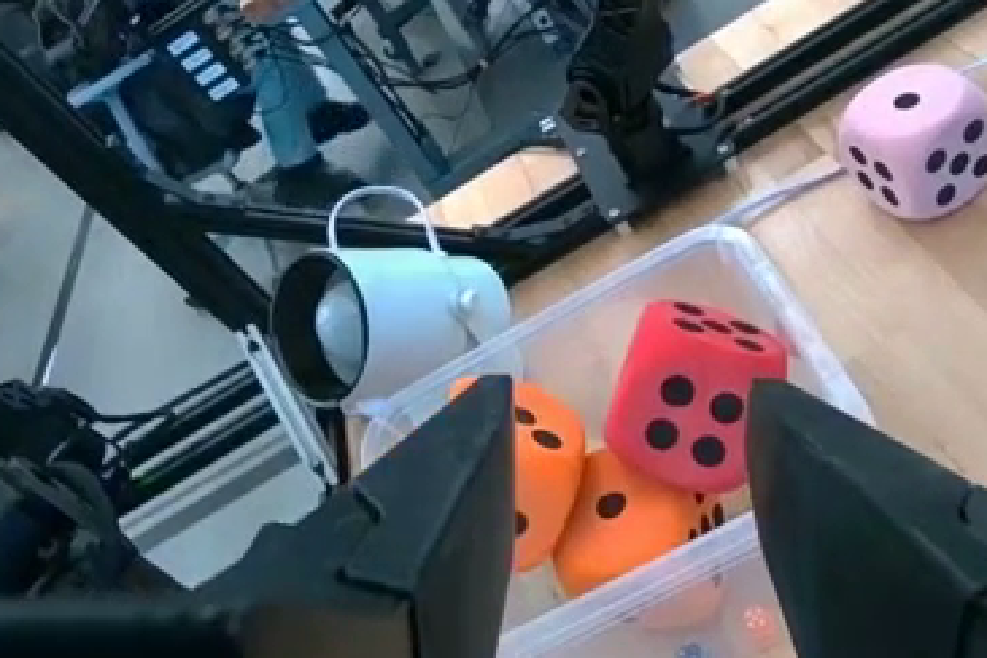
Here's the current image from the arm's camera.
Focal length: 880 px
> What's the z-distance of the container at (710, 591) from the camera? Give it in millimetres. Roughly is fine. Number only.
409
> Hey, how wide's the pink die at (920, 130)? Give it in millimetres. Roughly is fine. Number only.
104
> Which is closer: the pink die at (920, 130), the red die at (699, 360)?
red die
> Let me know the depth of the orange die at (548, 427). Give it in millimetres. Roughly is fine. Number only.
480
